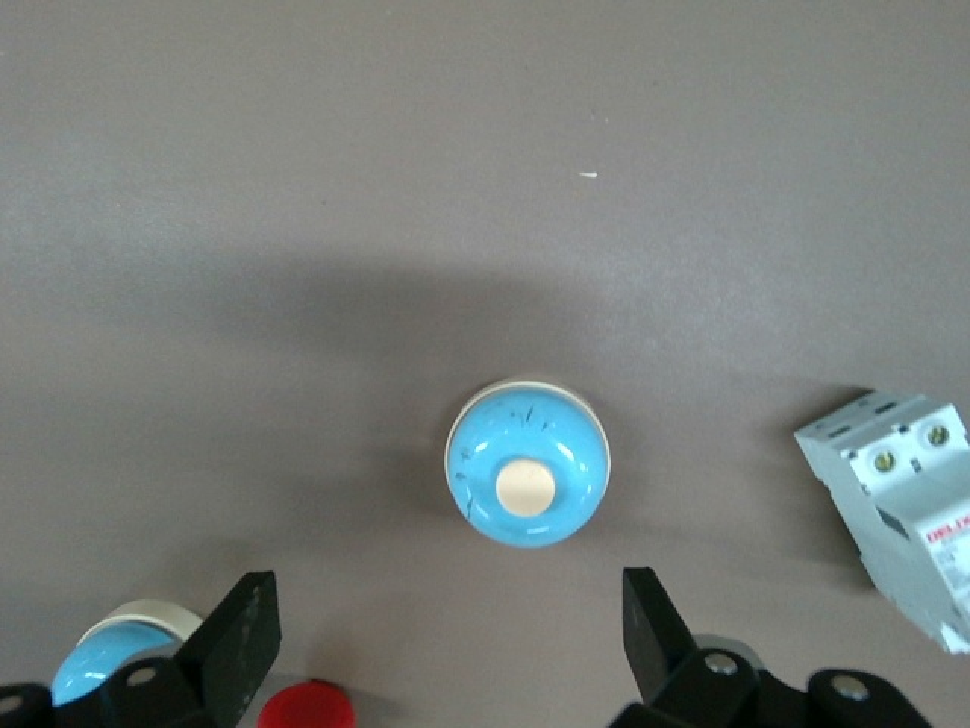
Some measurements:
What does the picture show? A black two-fingered gripper is over a grey surface with two round blue and cream objects, a red rounded object and a pale circuit breaker.
Lining up with the grey circuit breaker near (904, 507) — what's the left/right and up/down move for the gripper? 13.6 cm right / 1.6 cm up.
Give me the in-plane correction for aiming the gripper at the point near (526, 484). 2.4 cm right / 1.7 cm up.
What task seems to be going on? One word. Grasping
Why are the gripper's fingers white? They aren't white; the gripper's fingers are black.
